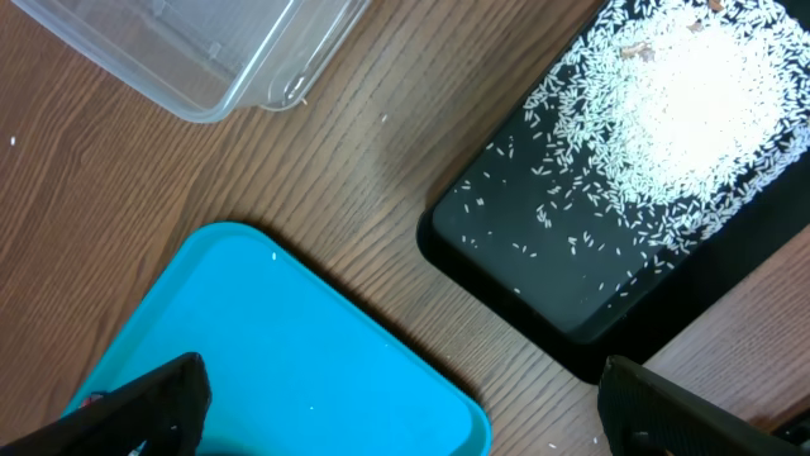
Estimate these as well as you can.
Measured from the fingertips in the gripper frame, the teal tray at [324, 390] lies 68 mm left, 208 mm down and 193 mm forward.
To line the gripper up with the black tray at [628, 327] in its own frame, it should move 173 mm right and 129 mm down.
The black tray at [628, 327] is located 283 mm from the end effector's fingertips.
